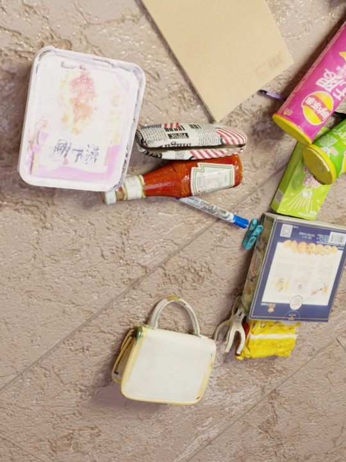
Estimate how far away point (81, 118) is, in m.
0.720
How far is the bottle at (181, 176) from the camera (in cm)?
85.1
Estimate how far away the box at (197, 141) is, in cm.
83.6
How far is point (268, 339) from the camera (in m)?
1.084
